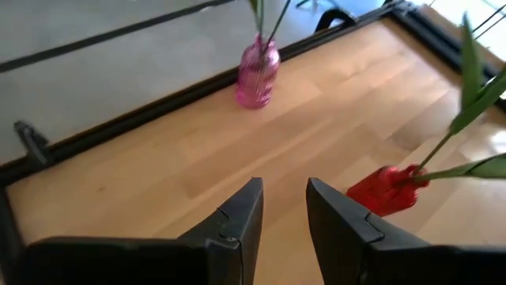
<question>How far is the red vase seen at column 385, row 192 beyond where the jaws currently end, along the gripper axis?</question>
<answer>20 centimetres.</answer>
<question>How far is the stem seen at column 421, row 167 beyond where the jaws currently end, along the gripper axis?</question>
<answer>18 centimetres.</answer>
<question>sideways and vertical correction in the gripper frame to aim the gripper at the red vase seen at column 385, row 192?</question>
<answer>Right by 16 centimetres, down by 12 centimetres.</answer>
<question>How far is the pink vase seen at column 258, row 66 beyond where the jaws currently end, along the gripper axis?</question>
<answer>30 centimetres.</answer>
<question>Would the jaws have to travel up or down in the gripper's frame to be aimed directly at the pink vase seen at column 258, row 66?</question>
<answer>Up.</answer>
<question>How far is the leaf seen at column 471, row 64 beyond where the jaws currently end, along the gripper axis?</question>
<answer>13 centimetres.</answer>
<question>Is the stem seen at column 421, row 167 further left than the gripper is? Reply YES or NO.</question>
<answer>NO.</answer>
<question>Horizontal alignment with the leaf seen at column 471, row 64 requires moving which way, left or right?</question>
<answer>Right.</answer>
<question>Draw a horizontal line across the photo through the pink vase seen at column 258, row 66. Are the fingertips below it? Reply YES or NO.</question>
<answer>YES.</answer>
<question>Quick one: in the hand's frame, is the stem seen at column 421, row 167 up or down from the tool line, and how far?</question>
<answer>Down by 7 centimetres.</answer>
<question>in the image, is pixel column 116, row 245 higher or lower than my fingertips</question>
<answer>Lower.</answer>
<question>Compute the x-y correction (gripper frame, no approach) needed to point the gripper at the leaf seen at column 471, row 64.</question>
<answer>Right by 17 centimetres, up by 5 centimetres.</answer>
